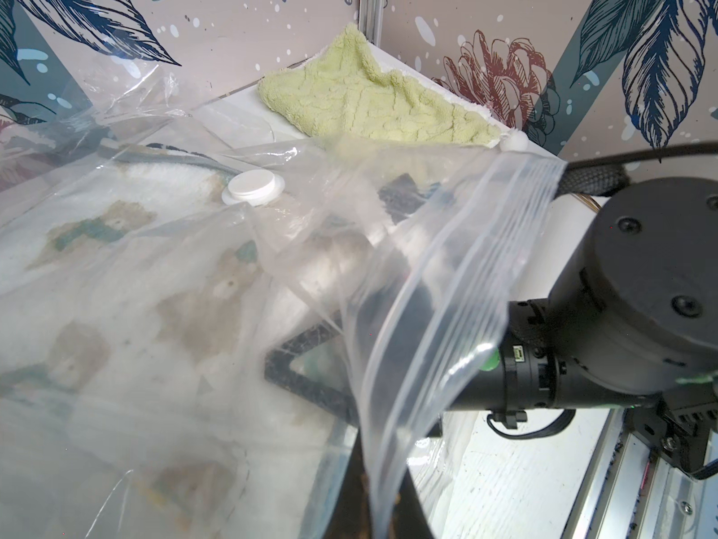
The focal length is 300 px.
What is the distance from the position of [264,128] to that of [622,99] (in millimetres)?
589

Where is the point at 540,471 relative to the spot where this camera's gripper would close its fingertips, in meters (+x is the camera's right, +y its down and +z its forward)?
(0.171, 0.134, 0.190)

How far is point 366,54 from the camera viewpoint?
51.7 cm

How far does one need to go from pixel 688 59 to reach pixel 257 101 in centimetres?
65.6

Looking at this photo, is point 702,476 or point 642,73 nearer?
point 702,476

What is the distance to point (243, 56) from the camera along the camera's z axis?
1.842 ft

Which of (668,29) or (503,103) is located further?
(503,103)

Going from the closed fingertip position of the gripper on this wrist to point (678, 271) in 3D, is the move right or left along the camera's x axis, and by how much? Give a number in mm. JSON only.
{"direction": "right", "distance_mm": 87}

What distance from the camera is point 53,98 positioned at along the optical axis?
0.424m

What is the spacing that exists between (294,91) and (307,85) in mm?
28

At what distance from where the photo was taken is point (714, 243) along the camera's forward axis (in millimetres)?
82

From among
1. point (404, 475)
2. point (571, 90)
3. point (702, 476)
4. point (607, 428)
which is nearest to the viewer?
point (404, 475)

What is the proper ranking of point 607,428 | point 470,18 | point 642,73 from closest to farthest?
1. point 607,428
2. point 642,73
3. point 470,18

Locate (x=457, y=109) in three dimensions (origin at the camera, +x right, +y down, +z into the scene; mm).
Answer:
(167, -250, 492)

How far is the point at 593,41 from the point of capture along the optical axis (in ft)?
1.492

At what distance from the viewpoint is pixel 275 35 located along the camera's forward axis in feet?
1.915

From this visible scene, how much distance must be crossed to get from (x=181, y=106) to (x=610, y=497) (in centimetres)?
74.9

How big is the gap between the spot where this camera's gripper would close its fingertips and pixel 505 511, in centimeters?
26.6

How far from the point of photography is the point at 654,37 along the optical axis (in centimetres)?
40.8

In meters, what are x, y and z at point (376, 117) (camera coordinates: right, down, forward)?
(0.030, -0.235, 0.496)

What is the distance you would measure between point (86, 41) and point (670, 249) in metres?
0.632

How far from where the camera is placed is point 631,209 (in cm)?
9.6

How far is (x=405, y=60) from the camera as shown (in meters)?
0.705

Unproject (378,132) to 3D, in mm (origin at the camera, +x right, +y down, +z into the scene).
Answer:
(32, -204, 476)

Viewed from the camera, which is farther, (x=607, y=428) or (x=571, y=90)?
(x=571, y=90)

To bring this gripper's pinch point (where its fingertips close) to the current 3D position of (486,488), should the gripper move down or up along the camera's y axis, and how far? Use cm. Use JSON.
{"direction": "down", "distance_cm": 14.1}

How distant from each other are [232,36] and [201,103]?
4.89 inches
